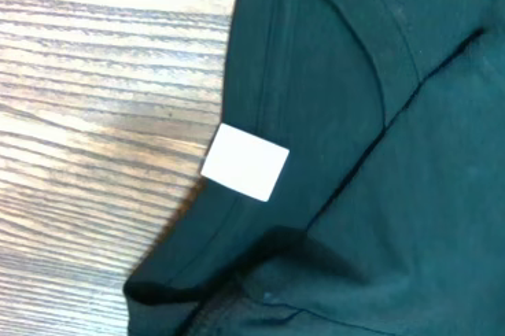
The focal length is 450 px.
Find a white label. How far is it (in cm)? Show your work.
Location: (244, 161)
Edge pixels: (210, 148), (278, 176)
Size in pixels = √((278 - 210)² + (176 - 148)²) = 74 px
True size ≈ 3.5 cm
Distance = focal length × true size / size in pixels = 450 × 3.5 / 74 = 21.3 cm
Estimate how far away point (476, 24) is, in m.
0.210
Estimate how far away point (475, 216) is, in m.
0.235
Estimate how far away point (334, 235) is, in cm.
23.1
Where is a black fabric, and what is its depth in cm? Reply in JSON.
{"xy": [470, 93], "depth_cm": 21.9}
